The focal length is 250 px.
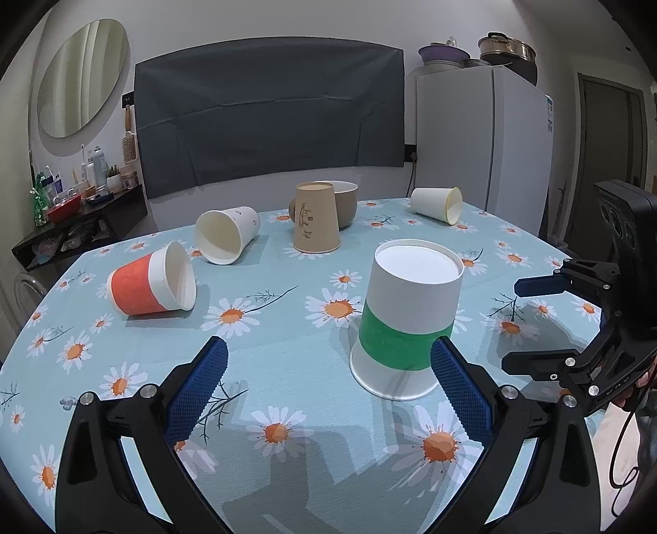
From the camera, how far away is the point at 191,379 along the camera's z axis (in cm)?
7.5

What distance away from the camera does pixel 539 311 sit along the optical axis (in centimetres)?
21.4

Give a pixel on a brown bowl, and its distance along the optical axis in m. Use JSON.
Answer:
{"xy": [345, 201], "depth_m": 0.378}

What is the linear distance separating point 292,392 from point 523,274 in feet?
1.114

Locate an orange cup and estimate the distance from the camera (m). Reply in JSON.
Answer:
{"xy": [151, 283], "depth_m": 0.191}

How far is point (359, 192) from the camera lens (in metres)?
1.112

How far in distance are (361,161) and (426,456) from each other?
1102 millimetres

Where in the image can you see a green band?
[404, 348]

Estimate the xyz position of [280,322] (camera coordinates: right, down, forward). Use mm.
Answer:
(-43, 50, 225)

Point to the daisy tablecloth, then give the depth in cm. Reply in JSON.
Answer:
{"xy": [287, 362], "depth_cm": 18.4}

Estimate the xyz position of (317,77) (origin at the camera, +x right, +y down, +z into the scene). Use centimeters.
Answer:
(-3.9, -75.5, 80.2)

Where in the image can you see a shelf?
(78, 222)

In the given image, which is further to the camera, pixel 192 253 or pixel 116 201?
pixel 116 201

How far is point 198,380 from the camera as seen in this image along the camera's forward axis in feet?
0.262

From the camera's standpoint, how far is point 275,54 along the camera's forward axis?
707 millimetres

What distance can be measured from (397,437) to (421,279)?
0.099m

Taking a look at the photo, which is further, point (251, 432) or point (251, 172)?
point (251, 172)

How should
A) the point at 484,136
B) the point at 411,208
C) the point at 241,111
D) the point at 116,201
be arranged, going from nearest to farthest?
the point at 411,208 → the point at 116,201 → the point at 484,136 → the point at 241,111

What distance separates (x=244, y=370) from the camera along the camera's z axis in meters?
0.175

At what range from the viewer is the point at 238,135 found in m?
0.833

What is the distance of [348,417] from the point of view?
0.465 feet

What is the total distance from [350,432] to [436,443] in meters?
0.056

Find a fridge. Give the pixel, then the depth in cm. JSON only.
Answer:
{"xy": [480, 143], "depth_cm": 71.4}
